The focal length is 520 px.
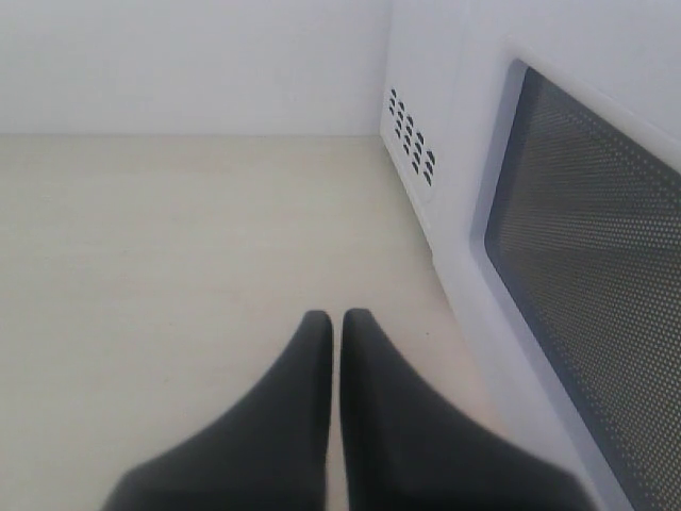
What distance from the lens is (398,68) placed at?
513 millimetres

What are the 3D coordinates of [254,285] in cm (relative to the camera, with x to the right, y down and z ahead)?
(-6.3, 4.0, 39.2)

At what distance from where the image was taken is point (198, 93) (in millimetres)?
581

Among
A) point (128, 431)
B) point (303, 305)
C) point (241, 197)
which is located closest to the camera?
point (128, 431)

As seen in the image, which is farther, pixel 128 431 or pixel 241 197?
pixel 241 197

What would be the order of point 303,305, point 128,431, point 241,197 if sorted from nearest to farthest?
1. point 128,431
2. point 303,305
3. point 241,197

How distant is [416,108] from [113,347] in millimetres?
302

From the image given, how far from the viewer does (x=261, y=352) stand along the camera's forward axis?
0.336 meters

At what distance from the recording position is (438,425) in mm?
70

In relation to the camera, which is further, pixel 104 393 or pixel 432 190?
pixel 432 190

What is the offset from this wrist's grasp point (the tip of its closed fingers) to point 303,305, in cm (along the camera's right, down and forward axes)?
(-2.7, 2.1, 25.6)

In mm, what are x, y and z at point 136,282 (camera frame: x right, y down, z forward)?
(-150, 38, 391)

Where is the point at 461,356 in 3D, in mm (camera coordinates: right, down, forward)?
(79, 80, 340)

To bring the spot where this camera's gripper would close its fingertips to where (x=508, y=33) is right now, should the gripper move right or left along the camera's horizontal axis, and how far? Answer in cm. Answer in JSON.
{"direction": "right", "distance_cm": 8.8}

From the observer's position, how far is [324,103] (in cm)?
60.0

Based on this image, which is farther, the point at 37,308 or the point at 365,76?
the point at 365,76

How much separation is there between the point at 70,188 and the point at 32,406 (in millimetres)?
262

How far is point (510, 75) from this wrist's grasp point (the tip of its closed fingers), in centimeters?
22.1

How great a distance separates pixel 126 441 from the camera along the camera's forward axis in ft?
0.923

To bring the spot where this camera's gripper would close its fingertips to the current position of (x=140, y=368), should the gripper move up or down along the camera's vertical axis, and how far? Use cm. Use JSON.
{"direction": "down", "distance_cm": 5.2}

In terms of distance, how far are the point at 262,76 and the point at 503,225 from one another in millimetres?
359

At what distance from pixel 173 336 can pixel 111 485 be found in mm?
102

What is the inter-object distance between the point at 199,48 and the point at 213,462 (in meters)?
0.557

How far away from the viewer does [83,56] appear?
1.803 ft

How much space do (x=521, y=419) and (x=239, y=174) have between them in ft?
1.196

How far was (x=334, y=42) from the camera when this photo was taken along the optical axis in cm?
56.0

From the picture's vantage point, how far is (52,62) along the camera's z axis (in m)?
0.551
